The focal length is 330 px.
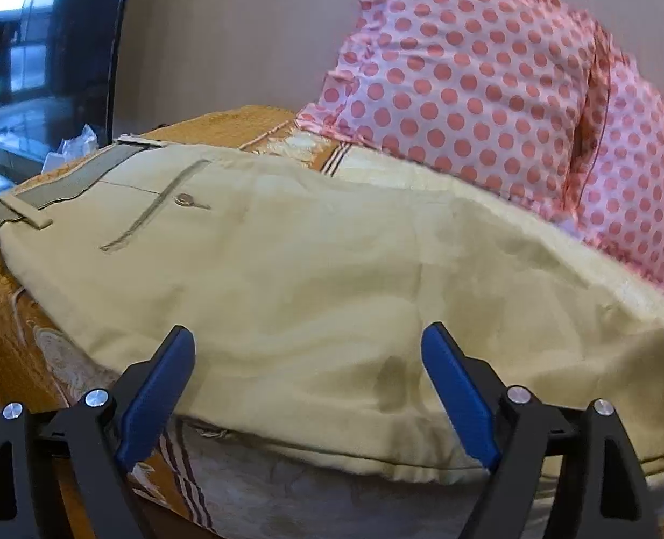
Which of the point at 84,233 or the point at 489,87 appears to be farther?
the point at 489,87

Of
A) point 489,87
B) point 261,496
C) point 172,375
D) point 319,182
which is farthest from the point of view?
point 489,87

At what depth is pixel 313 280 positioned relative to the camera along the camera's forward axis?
0.16 metres

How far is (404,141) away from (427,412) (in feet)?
1.49

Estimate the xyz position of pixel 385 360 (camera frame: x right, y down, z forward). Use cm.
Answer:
(2.1, 3.6, 12.6)

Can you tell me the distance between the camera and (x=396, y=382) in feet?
0.40

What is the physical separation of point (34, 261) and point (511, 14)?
681 millimetres

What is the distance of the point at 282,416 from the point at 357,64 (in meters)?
0.57

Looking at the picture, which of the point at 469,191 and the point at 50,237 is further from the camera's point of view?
the point at 469,191

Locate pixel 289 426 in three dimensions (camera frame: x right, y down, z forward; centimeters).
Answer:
(-1.2, 4.9, 9.4)

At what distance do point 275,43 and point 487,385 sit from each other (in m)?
0.70

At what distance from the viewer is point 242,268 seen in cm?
15.7

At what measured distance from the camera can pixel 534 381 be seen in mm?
161

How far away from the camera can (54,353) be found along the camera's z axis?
4.37 inches

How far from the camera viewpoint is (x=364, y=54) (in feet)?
1.59

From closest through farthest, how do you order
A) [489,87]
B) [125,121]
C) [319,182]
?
[319,182] < [489,87] < [125,121]

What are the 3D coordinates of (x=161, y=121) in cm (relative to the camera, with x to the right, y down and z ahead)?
(-41.4, -35.8, 67.7)

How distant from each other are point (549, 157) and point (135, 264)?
585mm

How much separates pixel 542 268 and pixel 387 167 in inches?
9.32

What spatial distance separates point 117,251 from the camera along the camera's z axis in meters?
0.14

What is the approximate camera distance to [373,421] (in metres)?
0.10

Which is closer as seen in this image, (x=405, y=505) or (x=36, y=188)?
(x=405, y=505)

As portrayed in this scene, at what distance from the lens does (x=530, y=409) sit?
0.07 metres
